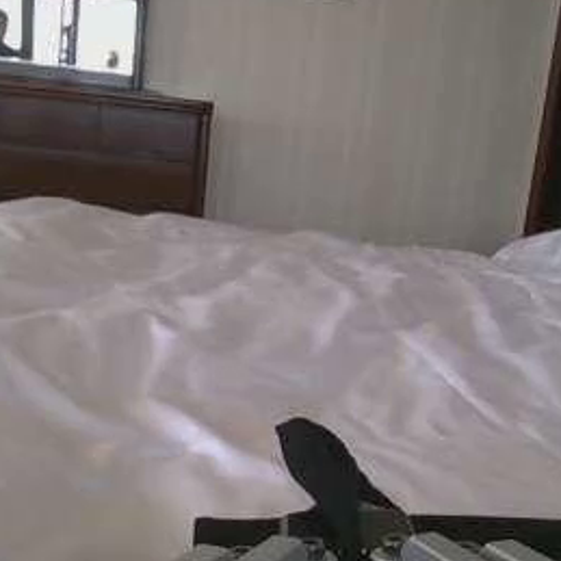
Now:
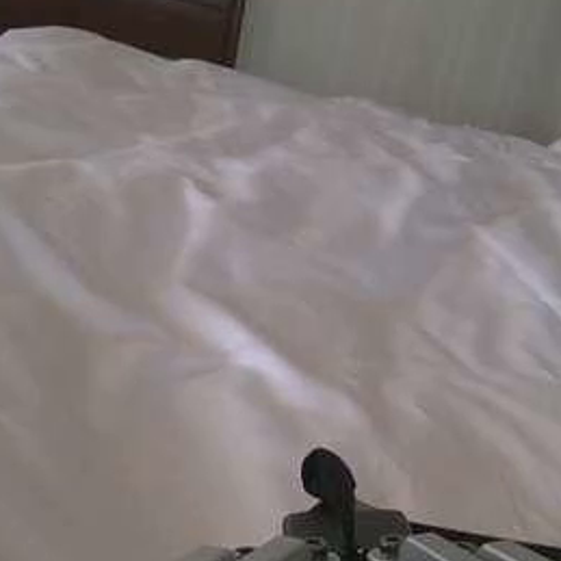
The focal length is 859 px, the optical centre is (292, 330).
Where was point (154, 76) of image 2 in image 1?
[125, 232]
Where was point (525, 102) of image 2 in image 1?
[480, 216]
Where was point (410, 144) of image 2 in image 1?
[354, 267]
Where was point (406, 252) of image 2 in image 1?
[337, 357]
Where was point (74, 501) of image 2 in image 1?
[70, 538]
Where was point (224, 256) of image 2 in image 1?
[182, 373]
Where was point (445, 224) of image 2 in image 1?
[373, 332]
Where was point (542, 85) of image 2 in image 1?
[494, 200]
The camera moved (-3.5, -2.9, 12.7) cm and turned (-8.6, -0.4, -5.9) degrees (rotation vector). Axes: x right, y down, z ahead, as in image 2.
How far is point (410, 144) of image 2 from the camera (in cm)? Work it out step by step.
In image 1: (354, 267)
Lens distortion: small
Corrected for the turn = (354, 267) rotated by (8.6, 0.4, 5.9) degrees = (375, 142)
Parallax in x = 375 - 410 = -35 px
Pixels from centre = 375 - 292 = 83 px
Depth = (focal length * move right - pixels from centre * move ahead) / parallax = (859 * (-3.5) - 83 * 12.7) / (-35) = (-3006.5 - 1054.1) / (-35) = -4060.6 / (-35) = 116.0 cm
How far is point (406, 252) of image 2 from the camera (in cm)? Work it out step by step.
In image 1: (337, 357)
Lens distortion: small
Corrected for the turn = (337, 357) rotated by (8.6, 0.4, 5.9) degrees = (347, 233)
Parallax in x = 347 - 406 = -59 px
Pixels from centre = 347 - 292 = 55 px
Depth = (focal length * move right - pixels from centre * move ahead) / parallax = (859 * (-3.5) - 55 * 12.7) / (-59) = (-3006.5 - 698.5) / (-59) = -3705 / (-59) = 62.8 cm
